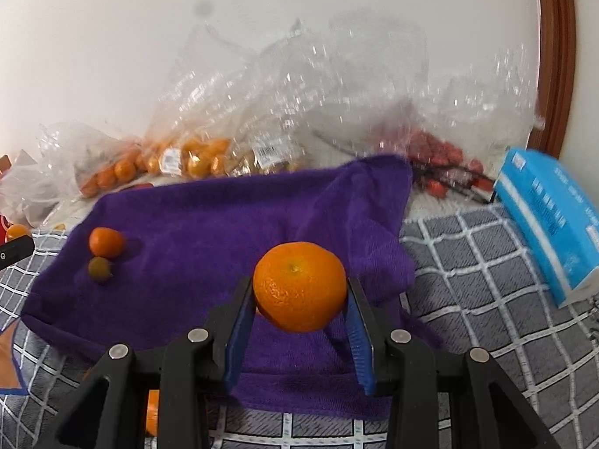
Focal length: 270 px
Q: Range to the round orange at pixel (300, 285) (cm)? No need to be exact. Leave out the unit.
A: 10
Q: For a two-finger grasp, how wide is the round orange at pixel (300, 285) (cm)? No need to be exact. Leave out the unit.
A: 4
